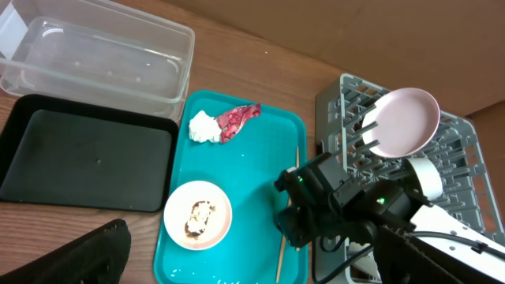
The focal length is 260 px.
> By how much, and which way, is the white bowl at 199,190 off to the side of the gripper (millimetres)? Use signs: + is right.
-103
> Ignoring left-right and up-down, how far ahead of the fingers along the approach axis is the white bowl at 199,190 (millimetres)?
328
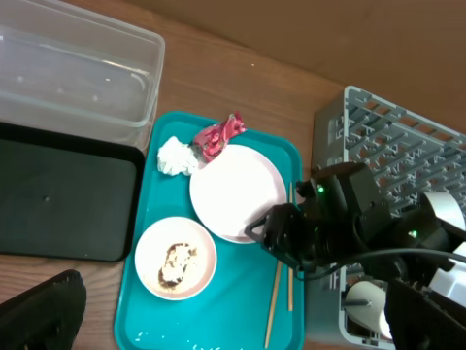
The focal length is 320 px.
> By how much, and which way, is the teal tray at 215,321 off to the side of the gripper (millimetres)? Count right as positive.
-34
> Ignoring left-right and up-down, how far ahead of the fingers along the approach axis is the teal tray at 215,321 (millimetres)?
272
